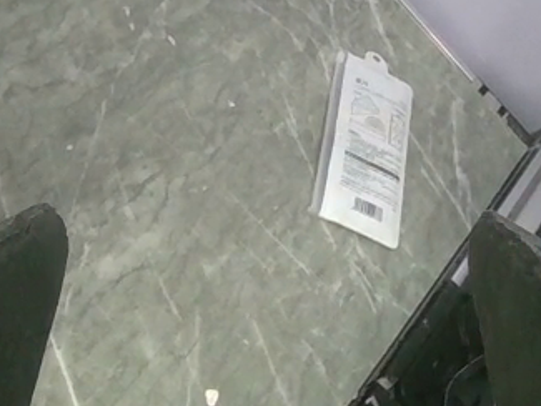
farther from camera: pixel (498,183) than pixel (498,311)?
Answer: yes
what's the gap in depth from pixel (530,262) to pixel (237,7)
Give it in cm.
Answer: about 47.9 cm
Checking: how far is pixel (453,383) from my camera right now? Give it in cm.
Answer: about 52.7 cm
